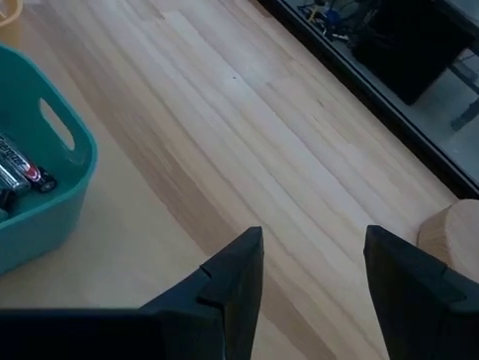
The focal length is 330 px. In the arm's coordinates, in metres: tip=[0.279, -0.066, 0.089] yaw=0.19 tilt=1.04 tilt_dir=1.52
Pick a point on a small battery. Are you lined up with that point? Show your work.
Small battery: at (43, 181)
Going straight down, the gripper lands at: (226, 317)
Error right in the image ≈ -0.115 m
Error up in the image ≈ 0.059 m
Image right, in the arm's axes = (cos(yaw), sin(yaw)) = (cos(0.19), sin(0.19)) = (0.982, 0.189)
Image up, in the arm's axes = (-sin(yaw), cos(yaw)) = (-0.189, 0.982)
Move = error right · image right + error up · image up = -0.115 · (0.982, 0.189) + 0.059 · (-0.189, 0.982) = (-0.124, 0.036) m
Goal = tip + move = (0.279, -0.066) + (-0.124, 0.036) = (0.155, -0.030) m
Length of the move = √((-0.124)² + 0.036²) = 0.129 m
Lined up (within 0.02 m)? 0.129 ≥ 0.02, so no
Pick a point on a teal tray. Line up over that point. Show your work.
Teal tray: at (6, 90)
Going straight down, the gripper lands at: (226, 317)
Error right in the image ≈ -0.139 m
Error up in the image ≈ 0.091 m
Image right, in the arm's axes = (cos(yaw), sin(yaw)) = (cos(0.19), sin(0.19)) = (0.982, 0.189)
Image up, in the arm's axes = (-sin(yaw), cos(yaw)) = (-0.189, 0.982)
Move = error right · image right + error up · image up = -0.139 · (0.982, 0.189) + 0.091 · (-0.189, 0.982) = (-0.154, 0.063) m
Goal = tip + move = (0.279, -0.066) + (-0.154, 0.063) = (0.125, -0.003) m
Length of the move = √((-0.154)² + 0.063²) = 0.166 m
Lined up before moving (within 0.02 m)? 0.166 ≥ 0.02, so no
